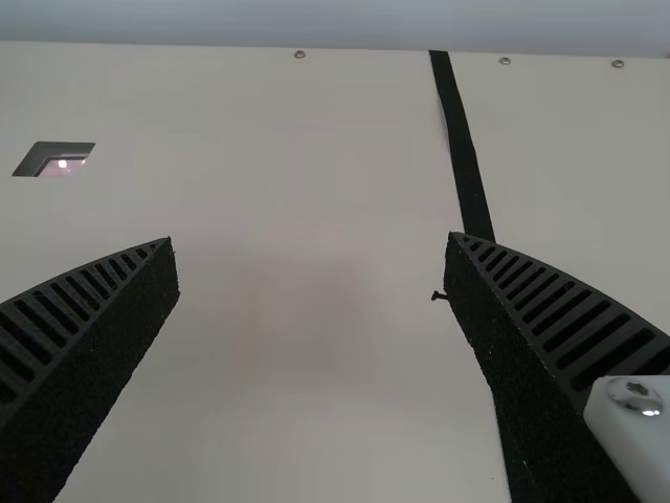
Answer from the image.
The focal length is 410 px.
Prompt: Does pixel (638,232) lie farther from the camera than pixel (595,85)?
A. Yes
B. No
Response: B

Prompt: Which has more distance from the camera: pixel (449,62) or the black strip at (463,157)?
A. the black strip at (463,157)
B. pixel (449,62)
Response: B

Prompt: Please give distance of the black strip at (463,157) from pixel (47,131).
A. 43.4 cm
B. 127.0 cm
C. 74.2 cm
D. 217.2 cm
Response: A

Prompt: Which of pixel (264,400) or pixel (47,131) is the shorter distance from the camera?
A. pixel (47,131)
B. pixel (264,400)
Response: B

Prompt: How far does pixel (332,376) lie from the point of view of this shot?
A. 27.7 cm
B. 73.1 cm
C. 45.0 cm
D. 17.1 cm
Response: A

Prompt: What depth does the camera see pixel (415,378) at?
A. 13.3 cm
B. 19.2 cm
C. 27.6 cm
Response: C

